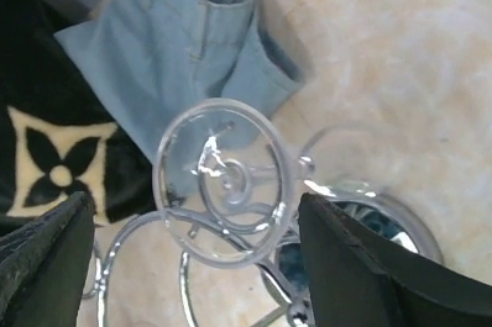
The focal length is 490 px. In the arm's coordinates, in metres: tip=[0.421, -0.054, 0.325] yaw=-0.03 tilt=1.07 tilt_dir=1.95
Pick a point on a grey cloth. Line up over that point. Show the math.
Grey cloth: pixel (182, 40)
Where the gripper would land: (273, 195)
Gap right in the picture ≈ -0.213 m
Gap up in the picture ≈ 0.139 m
Picture right, in the arm's axes = (cos(yaw), sin(yaw)) = (cos(-0.03), sin(-0.03)) = (1.000, -0.030)
Picture up, in the arm's axes = (-sin(yaw), cos(yaw)) = (0.030, 1.000)
Move = gap right * picture right + gap up * picture up = -0.213 * (1.000, -0.030) + 0.139 * (0.030, 1.000) = (-0.209, 0.145) m
Goal = tip + move = (0.421, -0.054) + (-0.209, 0.145) = (0.212, 0.091) m
Length of the move = sqrt((-0.209)^2 + 0.145^2) = 0.254 m
Lined up before the move (within 0.02 m)? 0.254 >= 0.02, so no
